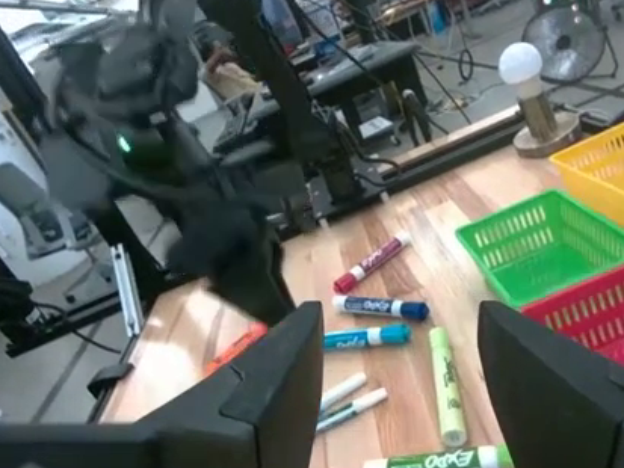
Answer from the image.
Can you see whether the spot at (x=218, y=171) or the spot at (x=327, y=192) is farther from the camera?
spot at (x=327, y=192)
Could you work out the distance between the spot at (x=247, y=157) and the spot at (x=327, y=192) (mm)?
465
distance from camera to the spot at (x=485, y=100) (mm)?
3473
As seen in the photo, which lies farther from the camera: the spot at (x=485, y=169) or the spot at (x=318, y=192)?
spot at (x=318, y=192)
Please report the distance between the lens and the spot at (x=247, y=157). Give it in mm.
1248
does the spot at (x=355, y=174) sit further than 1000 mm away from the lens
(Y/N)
N.
